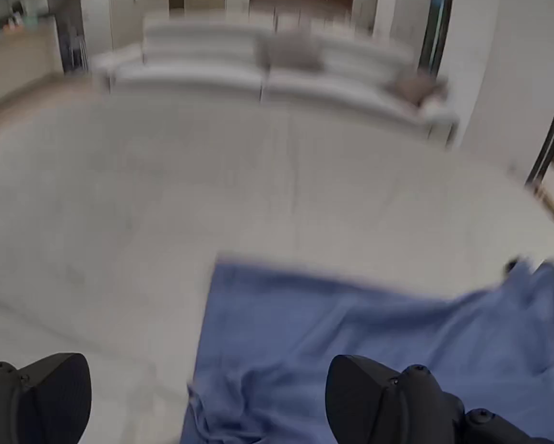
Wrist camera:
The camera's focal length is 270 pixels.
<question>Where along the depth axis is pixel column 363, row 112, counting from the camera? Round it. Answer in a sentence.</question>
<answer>Along the camera's viewing axis, pixel column 363, row 112 is 164 cm out.</answer>
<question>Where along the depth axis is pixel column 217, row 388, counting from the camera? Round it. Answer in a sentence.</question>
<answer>Along the camera's viewing axis, pixel column 217, row 388 is 21 cm out.</answer>
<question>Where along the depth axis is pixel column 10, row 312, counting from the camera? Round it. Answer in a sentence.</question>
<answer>Along the camera's viewing axis, pixel column 10, row 312 is 19 cm out.</answer>
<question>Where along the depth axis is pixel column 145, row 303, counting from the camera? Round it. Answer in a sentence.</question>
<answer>Along the camera's viewing axis, pixel column 145, row 303 is 25 cm out.</answer>
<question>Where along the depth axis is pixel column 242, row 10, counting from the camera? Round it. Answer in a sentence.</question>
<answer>Along the camera's viewing axis, pixel column 242, row 10 is 430 cm out.</answer>
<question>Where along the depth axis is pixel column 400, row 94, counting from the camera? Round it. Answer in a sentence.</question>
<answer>Along the camera's viewing axis, pixel column 400, row 94 is 178 cm out.</answer>
